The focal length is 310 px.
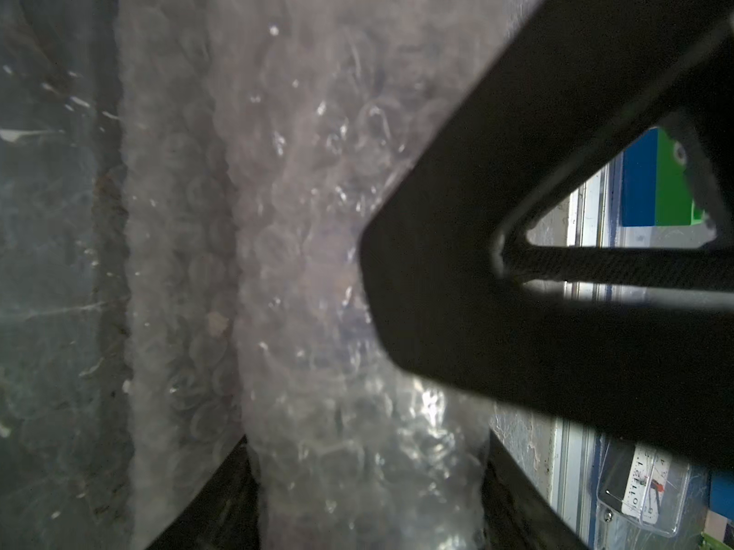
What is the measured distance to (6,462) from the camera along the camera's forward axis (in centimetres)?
7.8

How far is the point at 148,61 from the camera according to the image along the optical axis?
84 mm

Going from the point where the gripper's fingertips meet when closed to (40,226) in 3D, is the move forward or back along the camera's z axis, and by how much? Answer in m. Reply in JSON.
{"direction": "back", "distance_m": 0.020}

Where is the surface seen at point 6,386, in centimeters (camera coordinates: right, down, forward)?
(-8.9, 2.6, 7.7)

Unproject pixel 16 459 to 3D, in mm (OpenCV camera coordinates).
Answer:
(-88, 43, 79)

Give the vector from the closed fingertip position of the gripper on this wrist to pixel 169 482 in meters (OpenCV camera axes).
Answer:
(-0.062, 0.013, 0.001)

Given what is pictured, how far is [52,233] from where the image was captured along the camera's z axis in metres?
0.078

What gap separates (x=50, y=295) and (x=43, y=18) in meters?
0.064

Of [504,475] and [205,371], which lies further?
[205,371]

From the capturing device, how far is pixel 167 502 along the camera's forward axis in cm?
9.8

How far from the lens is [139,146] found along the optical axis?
8.5 centimetres

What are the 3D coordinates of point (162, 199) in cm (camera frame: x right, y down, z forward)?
(-5.9, -2.1, 8.9)

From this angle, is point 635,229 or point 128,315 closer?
point 128,315

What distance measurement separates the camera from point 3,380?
0.077 m

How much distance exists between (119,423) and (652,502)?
1.351 ft

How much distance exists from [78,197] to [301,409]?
78 mm

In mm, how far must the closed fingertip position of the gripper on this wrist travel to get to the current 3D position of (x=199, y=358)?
58

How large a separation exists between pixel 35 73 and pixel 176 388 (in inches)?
3.34

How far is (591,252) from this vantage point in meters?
0.079

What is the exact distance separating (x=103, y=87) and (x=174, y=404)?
86mm

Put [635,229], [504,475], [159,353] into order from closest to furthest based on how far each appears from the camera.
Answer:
[504,475] < [159,353] < [635,229]

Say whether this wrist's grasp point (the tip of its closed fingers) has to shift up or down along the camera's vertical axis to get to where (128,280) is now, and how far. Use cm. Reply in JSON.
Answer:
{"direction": "up", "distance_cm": 4.6}

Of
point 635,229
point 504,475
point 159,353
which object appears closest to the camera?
point 504,475

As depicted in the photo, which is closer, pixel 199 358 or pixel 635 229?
pixel 199 358

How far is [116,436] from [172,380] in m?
0.019

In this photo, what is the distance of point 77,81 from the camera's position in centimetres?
7.8

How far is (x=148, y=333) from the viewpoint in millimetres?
91
